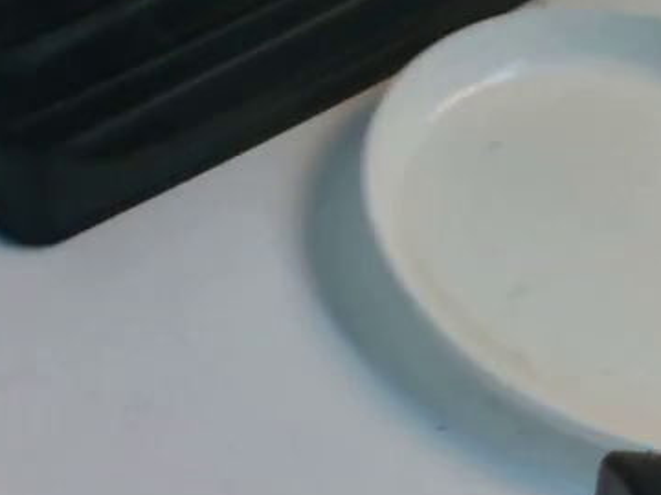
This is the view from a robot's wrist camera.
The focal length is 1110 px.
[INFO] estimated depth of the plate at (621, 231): 39 cm
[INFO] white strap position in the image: not in frame
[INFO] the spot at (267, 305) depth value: 37 cm
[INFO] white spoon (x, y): no white spoon visible
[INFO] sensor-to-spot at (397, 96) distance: 41 cm
